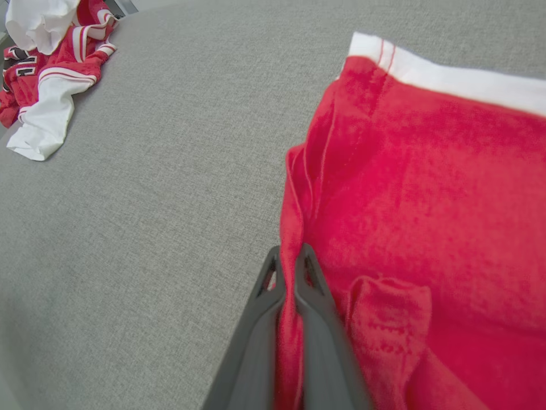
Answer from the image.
> please estimate depth for the point at x=200, y=285
Its depth is about 0.163 m.
> In the actual world, the point at x=7, y=163 is how far from the point at x=285, y=129?
Looks like 0.381 m.
> What is the depth value of the point at x=7, y=163?
0.361 m.
> Would you say the point at x=69, y=304 or the point at x=48, y=139 is farther from the camera?
The point at x=48, y=139, by depth.
> ok so the point at x=384, y=79 and the point at x=115, y=163, which one is further away from the camera in this shot
the point at x=115, y=163
> Depth estimate for the point at x=285, y=129, please.
Somewhere near 0.196 m.
> What distance separates the point at x=384, y=79 from the point at x=115, y=163?
Around 0.224 m, point to point.
